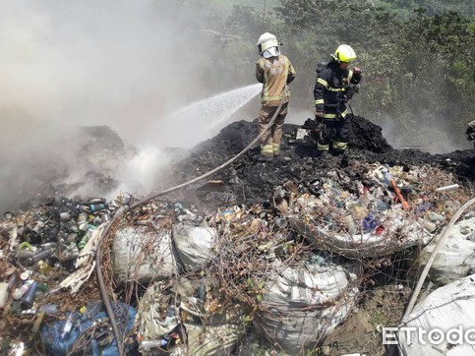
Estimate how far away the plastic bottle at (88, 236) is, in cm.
442.6
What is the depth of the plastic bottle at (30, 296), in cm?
381.8
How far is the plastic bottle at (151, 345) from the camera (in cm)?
383.0
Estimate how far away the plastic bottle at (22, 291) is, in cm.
381.6
